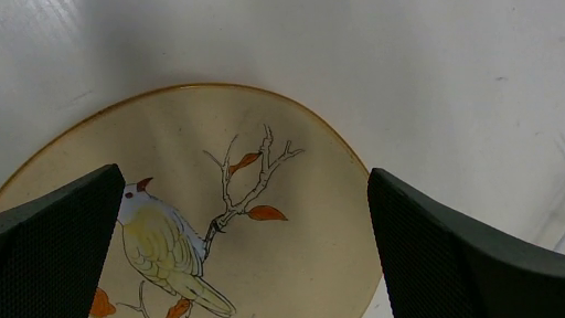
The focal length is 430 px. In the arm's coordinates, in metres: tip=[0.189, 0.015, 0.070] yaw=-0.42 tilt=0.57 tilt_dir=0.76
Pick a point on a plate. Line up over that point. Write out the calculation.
Plate: pixel (238, 284)
Where the gripper would land: (221, 122)
Offset right in the picture ≈ 0.008 m
Offset up in the picture ≈ -0.098 m
Picture right, in the arm's axes = (cos(yaw), sin(yaw)) = (cos(-0.42), sin(-0.42)) = (0.913, -0.408)
Picture up, in the arm's axes = (-sin(yaw), cos(yaw)) = (0.408, 0.913)
Move = offset right × picture right + offset up × picture up = 0.008 × (0.913, -0.408) + (-0.098) × (0.408, 0.913) = (-0.033, -0.093) m
Goal = tip + move = (0.189, 0.015) + (-0.033, -0.093) = (0.156, -0.078) m
Length of the move = √((-0.033)² + (-0.093)²) = 0.099 m
Lined up before moving (within 0.02 m)? 0.099 ≥ 0.02, so no
